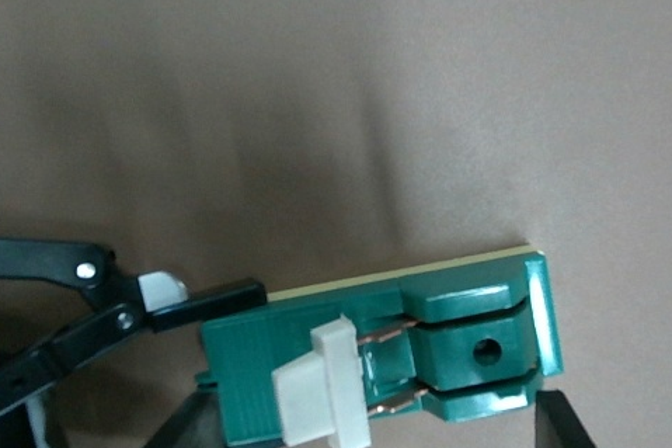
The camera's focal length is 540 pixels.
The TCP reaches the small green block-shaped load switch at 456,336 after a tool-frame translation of 2.5 cm to the right, 2.2 cm up and 0.4 cm forward.
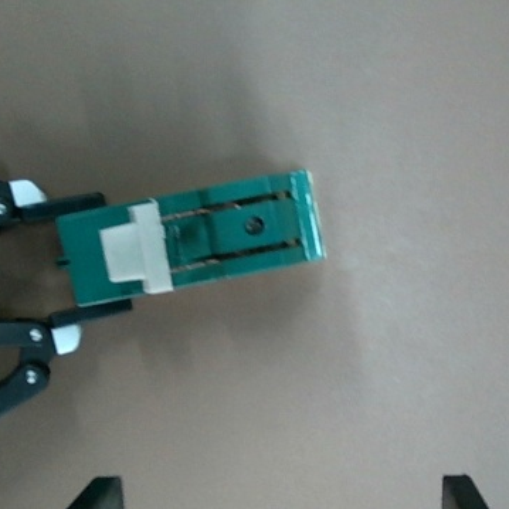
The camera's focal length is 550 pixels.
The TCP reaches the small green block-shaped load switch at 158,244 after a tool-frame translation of 5.6 cm to the left, 7.3 cm up and 7.7 cm forward.
